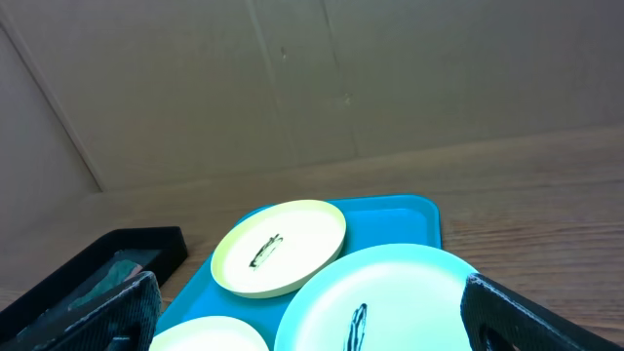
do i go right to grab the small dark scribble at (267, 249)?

no

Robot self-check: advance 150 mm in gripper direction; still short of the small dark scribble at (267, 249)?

yes

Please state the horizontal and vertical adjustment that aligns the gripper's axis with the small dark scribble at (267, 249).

left: 59 mm, down: 202 mm

